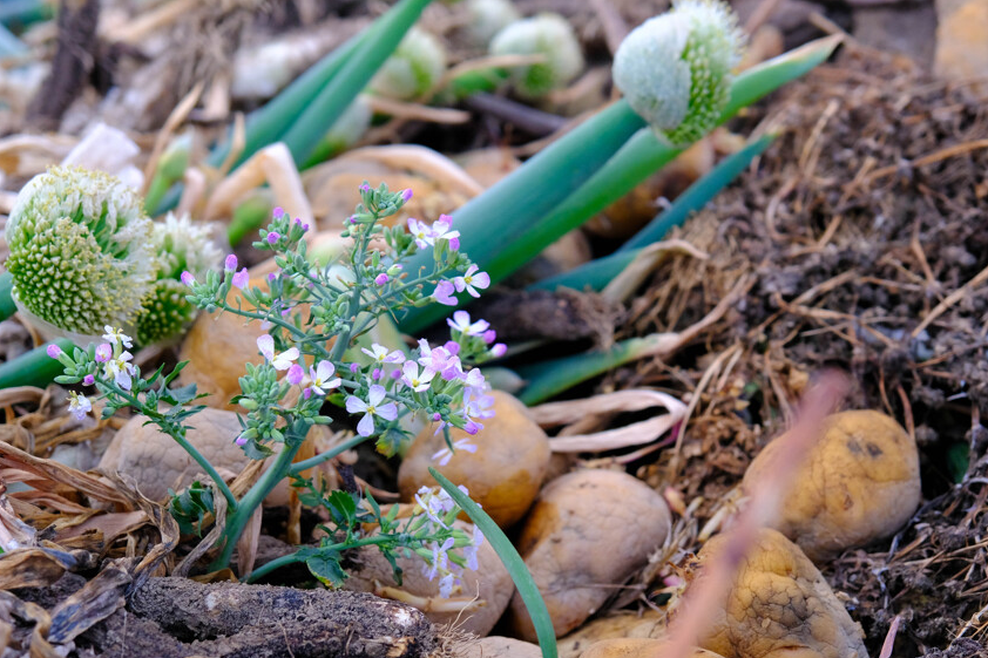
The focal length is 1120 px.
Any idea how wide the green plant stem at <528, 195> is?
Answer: 0.8 inches
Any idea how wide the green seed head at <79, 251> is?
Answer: 2.1 inches
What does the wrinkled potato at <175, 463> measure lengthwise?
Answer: 2.7 inches
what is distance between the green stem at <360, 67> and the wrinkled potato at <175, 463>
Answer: 8.9 inches
